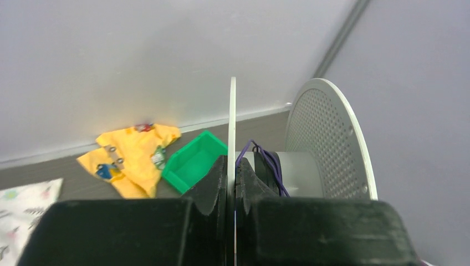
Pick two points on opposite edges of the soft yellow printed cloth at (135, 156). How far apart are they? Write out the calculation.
Physical span ≈ 21.3 cm
Endpoints: (96, 140), (162, 167)
Span in the image = √((162 - 96)² + (167 - 140)²) = 71 px
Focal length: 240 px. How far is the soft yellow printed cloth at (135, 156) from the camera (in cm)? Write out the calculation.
Distance = focal length × physical span / span in the image = 240 × 21.3 / 71 = 72.0 cm
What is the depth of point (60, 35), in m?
0.464
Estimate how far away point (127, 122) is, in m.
0.708
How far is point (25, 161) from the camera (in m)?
0.620
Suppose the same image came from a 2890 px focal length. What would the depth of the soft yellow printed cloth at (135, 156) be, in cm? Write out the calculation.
Distance = focal length × physical span / span in the image = 2890 × 21.3 / 71 = 867.0 cm
